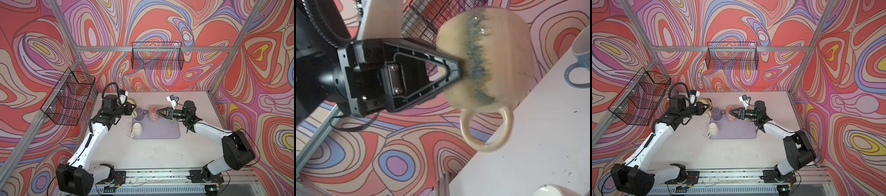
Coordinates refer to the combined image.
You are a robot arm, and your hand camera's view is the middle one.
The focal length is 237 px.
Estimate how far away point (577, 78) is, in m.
0.55
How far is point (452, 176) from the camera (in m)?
0.78
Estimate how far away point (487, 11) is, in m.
0.21
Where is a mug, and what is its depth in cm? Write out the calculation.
Location: (484, 56)
Edge pixels: (453, 84), (533, 71)
Span in pixels = √((533 - 453)² + (84 - 71)²) = 81 px
Actual span ≈ 7.4 cm
Depth = focal length · actual span / span in pixels = 237 · 7.4 / 81 = 21.7 cm
